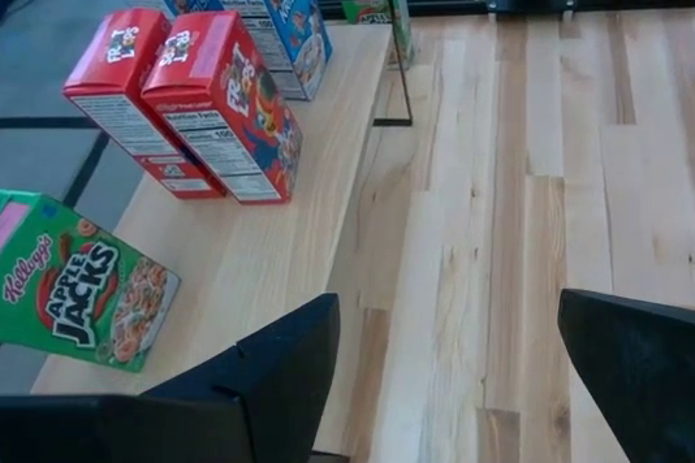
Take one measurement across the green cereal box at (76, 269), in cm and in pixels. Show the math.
Real size ≈ 7.5 cm
Endpoints: (58, 352), (87, 220)
Apparent size = √((87 - 58)² + (352 - 220)²) = 135 px
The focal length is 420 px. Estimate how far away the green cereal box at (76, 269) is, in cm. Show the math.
Depth = focal length · real size / apparent size = 420 · 7.5 / 135 = 23.3 cm
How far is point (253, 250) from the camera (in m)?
0.323
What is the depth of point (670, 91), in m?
0.525
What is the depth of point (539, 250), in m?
0.450
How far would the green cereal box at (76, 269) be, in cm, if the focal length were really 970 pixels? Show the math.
Depth = focal length · real size / apparent size = 970 · 7.5 / 135 = 53.9 cm
